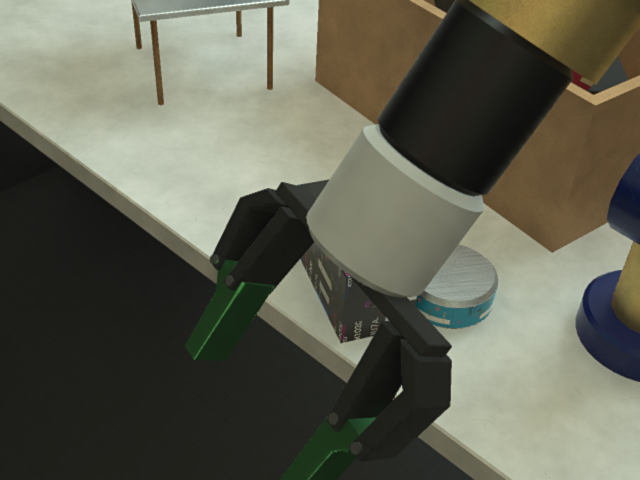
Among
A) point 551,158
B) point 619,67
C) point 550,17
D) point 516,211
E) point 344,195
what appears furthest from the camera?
point 619,67

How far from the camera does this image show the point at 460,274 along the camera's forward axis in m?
0.755

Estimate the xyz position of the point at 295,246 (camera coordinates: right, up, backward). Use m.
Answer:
(-0.011, -0.003, -0.368)

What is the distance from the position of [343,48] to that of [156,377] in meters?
0.993

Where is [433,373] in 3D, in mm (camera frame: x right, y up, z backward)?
(42, -49, -308)

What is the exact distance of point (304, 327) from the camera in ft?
2.448

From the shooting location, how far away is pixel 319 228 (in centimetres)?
31.9

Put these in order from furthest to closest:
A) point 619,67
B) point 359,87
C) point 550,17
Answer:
point 359,87 > point 619,67 > point 550,17

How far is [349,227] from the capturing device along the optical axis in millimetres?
310

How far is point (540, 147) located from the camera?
79.8cm

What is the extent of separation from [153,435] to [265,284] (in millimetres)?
1358

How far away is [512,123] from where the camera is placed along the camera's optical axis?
0.293 metres

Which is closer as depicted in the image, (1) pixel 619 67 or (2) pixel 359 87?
(1) pixel 619 67

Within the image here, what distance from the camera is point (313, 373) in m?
1.789

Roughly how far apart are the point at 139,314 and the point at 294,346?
1.187 feet

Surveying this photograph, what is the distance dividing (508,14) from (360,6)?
2.287 feet

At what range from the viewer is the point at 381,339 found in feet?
1.021

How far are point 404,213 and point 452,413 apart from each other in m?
0.414

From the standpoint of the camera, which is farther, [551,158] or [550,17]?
[551,158]

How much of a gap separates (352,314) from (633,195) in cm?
24.4

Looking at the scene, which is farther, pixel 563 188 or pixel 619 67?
pixel 619 67

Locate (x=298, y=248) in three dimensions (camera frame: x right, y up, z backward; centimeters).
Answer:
(-0.9, -0.4, -37.0)

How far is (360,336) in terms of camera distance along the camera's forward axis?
0.734m
